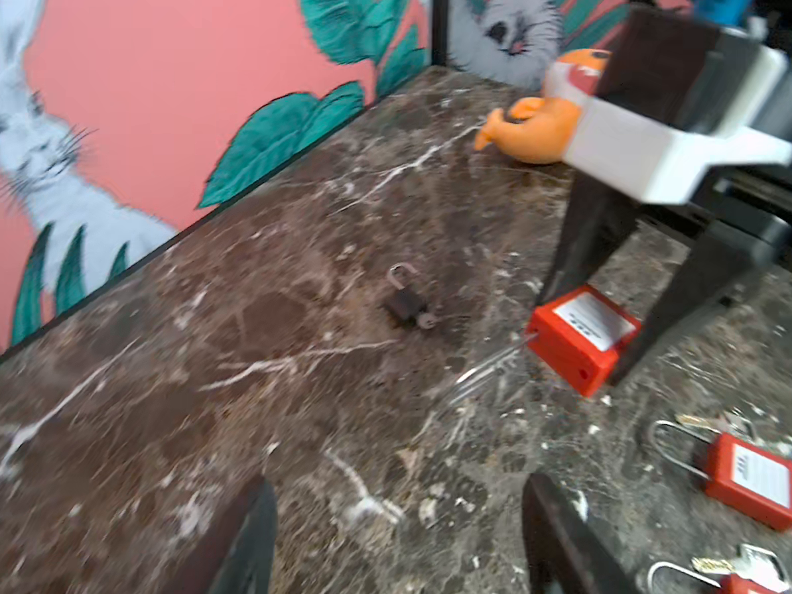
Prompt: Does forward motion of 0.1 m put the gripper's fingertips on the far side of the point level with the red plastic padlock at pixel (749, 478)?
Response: No.

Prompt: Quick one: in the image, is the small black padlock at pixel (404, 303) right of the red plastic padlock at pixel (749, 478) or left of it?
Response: left

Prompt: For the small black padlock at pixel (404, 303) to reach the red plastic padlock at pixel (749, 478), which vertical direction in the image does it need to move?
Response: down

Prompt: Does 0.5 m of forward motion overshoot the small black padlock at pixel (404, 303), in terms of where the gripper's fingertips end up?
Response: Yes.

